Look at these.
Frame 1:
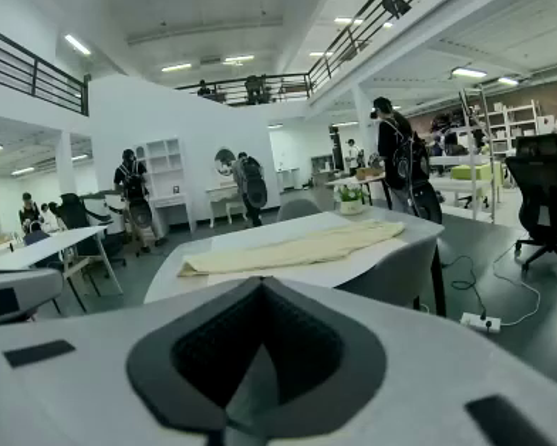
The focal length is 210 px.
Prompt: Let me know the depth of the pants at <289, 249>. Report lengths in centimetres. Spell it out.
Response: Eighty-eight centimetres.

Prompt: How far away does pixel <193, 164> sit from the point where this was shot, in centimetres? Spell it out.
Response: Three hundred ninety-nine centimetres.

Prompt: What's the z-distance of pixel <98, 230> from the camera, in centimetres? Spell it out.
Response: One hundred sixty-eight centimetres.

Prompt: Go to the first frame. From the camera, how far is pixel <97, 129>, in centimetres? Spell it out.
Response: Three hundred thirty-three centimetres.

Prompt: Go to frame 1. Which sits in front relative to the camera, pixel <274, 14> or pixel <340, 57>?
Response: Pixel <340, 57>.

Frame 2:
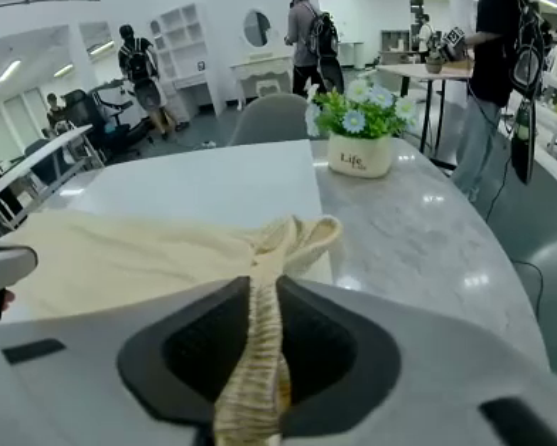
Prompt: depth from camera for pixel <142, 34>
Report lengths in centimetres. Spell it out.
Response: Two hundred thirty-six centimetres.

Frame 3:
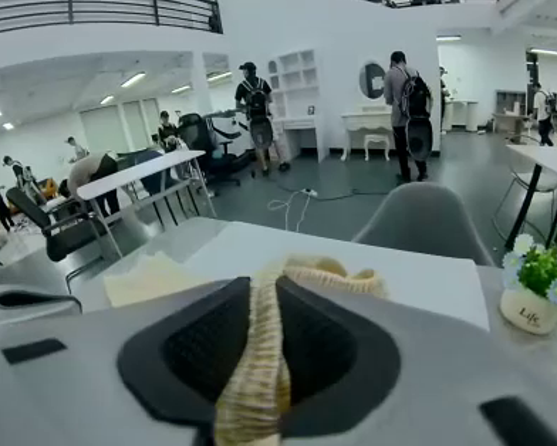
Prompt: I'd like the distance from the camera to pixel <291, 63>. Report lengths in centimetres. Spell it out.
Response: Two hundred ninety-eight centimetres.

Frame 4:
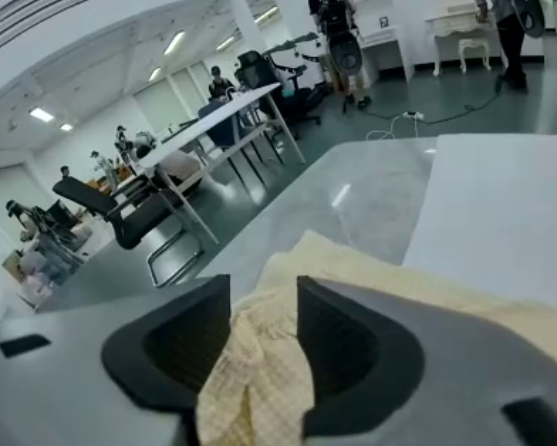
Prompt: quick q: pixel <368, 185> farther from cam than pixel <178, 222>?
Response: No.

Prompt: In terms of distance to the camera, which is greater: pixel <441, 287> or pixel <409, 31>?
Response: Pixel <409, 31>.

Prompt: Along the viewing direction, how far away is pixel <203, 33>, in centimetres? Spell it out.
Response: Three hundred fifty centimetres.

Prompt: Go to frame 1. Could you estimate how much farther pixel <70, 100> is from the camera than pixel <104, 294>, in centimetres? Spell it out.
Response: Ninety-seven centimetres.

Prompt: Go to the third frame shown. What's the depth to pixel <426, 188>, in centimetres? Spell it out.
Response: Sixty-four centimetres.

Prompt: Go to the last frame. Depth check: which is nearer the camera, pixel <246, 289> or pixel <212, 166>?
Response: Pixel <246, 289>.

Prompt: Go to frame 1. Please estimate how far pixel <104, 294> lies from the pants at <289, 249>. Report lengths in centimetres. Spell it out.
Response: Two hundred twenty-six centimetres.

